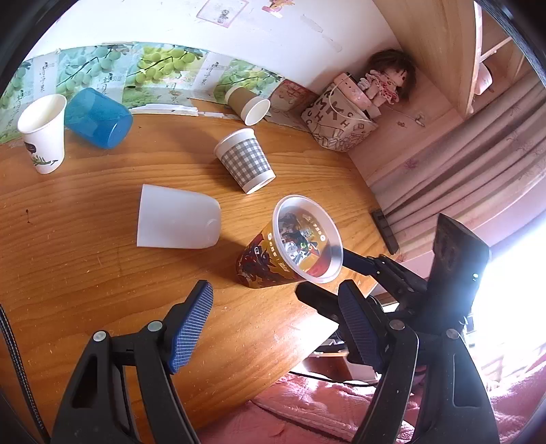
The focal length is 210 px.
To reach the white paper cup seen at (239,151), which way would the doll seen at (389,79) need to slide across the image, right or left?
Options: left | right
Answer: left
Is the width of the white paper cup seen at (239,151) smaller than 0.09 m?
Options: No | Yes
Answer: Yes
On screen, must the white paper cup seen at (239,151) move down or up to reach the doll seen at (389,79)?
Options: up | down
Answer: up
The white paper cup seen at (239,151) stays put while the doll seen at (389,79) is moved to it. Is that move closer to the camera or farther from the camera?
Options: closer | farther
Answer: closer
